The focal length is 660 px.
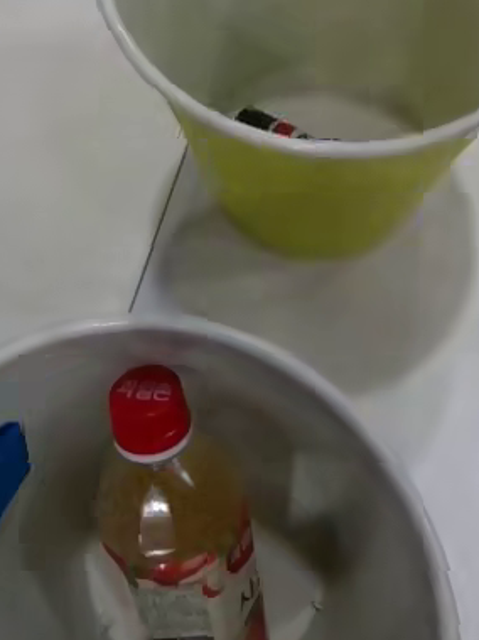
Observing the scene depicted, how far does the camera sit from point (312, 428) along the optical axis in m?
0.265

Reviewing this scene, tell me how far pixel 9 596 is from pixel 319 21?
0.389 meters

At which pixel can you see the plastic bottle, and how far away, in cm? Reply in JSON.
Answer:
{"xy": [186, 568], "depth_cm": 29.7}

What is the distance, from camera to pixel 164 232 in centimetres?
47.7

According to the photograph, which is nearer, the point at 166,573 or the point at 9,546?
the point at 166,573

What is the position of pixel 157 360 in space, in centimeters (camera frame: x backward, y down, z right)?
(-27.3, 1.6, -3.3)

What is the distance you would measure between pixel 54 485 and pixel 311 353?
0.187 meters

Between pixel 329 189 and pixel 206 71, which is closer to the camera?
pixel 329 189

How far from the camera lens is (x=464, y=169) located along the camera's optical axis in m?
0.468

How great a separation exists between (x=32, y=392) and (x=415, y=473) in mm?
265

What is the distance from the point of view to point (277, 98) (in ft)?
1.607

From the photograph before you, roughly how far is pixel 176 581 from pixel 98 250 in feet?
0.828

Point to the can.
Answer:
(284,124)

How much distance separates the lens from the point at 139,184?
48.6 centimetres

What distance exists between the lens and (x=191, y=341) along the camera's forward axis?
9.68 inches

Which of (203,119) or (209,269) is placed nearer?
(203,119)

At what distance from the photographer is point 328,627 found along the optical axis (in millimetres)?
382

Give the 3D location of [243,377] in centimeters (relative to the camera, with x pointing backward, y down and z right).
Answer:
(-26.1, 2.2, 0.2)

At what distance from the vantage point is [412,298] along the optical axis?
1.491 feet
